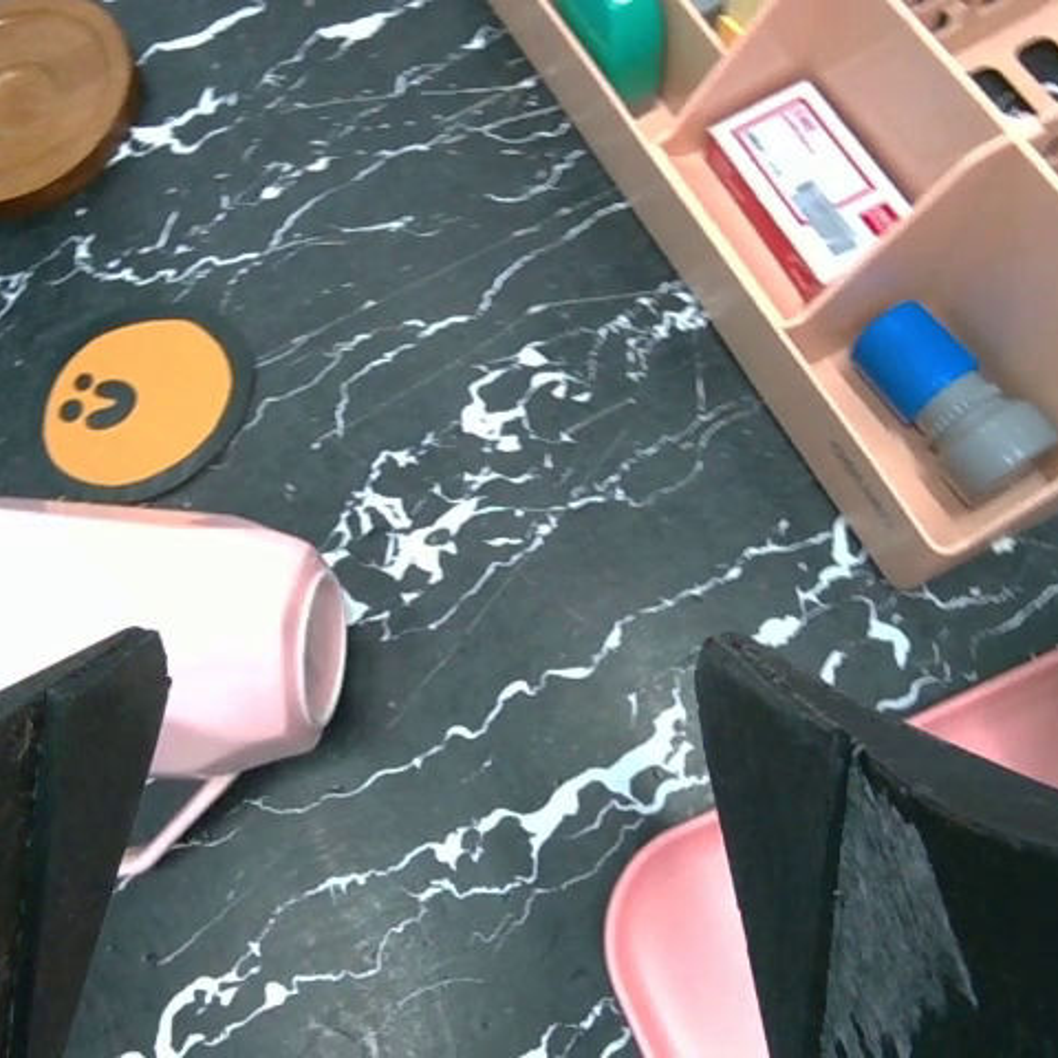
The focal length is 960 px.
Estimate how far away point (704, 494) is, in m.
0.32
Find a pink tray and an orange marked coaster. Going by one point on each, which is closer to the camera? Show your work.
Pink tray: pixel (671, 924), depth ≈ 28.1 cm
Orange marked coaster: pixel (153, 386), depth ≈ 36.1 cm
Compare the depths: 28.1 < 36.1
Closer: pink tray
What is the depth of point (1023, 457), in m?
0.28
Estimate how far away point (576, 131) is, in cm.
37.1
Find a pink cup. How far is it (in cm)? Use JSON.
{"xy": [36, 574], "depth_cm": 26.2}
